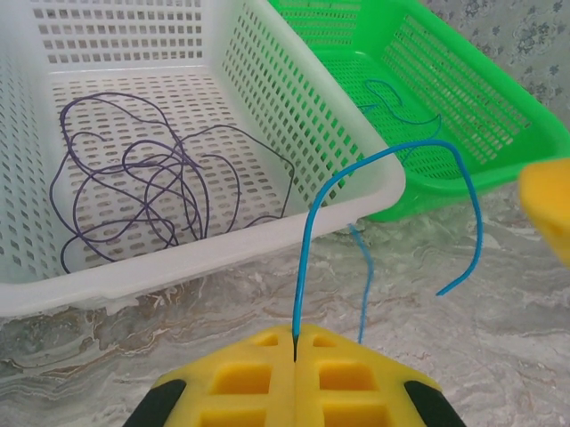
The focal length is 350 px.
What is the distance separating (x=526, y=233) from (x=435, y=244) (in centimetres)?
13.4

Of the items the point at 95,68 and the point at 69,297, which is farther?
the point at 95,68

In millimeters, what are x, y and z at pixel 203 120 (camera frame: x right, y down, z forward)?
(-92, -101, 376)

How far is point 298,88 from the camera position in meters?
0.319

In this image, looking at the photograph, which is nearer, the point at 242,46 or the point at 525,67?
the point at 242,46

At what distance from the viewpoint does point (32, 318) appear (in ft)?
0.756

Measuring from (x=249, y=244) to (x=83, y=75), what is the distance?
323 millimetres

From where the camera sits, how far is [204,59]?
42.8cm

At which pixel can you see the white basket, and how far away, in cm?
(177,264), 16.5 cm

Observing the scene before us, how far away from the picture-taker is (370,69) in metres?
0.536

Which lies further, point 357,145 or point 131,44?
point 131,44

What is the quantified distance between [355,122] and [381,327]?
0.168 m

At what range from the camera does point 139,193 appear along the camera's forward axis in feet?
0.988

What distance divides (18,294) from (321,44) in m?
0.505

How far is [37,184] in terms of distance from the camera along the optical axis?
10.10 inches

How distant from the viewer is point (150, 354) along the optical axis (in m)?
0.235

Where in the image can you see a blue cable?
(306,236)

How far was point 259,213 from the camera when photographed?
31.9cm

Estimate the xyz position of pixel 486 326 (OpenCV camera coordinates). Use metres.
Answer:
(0.178, 0.101, 0.312)
